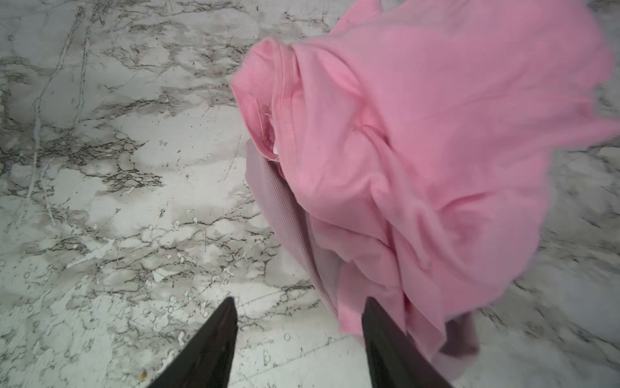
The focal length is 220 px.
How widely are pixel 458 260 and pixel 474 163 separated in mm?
55

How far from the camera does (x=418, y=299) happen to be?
0.12 m

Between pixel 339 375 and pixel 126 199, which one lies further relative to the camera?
pixel 126 199

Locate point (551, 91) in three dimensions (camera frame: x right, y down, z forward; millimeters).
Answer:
(132, -46, 114)

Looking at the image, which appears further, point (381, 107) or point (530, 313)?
point (530, 313)

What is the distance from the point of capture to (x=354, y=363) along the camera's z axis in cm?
17.7

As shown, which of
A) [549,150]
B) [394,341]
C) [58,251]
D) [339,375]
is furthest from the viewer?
[58,251]

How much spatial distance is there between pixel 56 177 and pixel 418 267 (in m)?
0.36

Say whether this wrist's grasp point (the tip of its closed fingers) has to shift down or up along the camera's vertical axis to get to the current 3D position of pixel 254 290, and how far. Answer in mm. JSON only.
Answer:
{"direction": "down", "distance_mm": 37}

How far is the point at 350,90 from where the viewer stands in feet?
0.47

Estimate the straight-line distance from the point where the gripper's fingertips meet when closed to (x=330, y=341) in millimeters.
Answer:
116

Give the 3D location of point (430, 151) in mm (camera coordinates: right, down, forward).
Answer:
(82, -21, 137)

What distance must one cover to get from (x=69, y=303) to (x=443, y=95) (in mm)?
343

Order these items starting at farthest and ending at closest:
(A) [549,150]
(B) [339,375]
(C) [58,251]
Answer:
1. (C) [58,251]
2. (B) [339,375]
3. (A) [549,150]

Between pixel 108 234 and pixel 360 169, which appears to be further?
pixel 108 234

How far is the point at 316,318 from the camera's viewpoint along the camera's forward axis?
7.38 inches

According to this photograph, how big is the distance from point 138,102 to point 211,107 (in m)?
0.09

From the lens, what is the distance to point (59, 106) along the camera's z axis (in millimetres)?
269

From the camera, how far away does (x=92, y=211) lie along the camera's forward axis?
0.742ft

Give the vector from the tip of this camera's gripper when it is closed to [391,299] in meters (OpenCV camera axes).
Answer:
(0.058, 0.016, 0.042)

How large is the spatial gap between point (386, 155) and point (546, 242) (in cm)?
18.9

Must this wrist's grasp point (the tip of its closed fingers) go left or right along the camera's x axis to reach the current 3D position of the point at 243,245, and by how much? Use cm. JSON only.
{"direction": "left", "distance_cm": 5.5}

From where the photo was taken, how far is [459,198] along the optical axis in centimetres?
13.5

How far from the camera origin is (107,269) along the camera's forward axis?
8.20 inches

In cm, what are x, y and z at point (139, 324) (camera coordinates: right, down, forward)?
(-14.4, 11.5, 19.3)

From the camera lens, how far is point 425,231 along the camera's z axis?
0.413 ft

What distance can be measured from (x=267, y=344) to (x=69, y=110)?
34.4cm
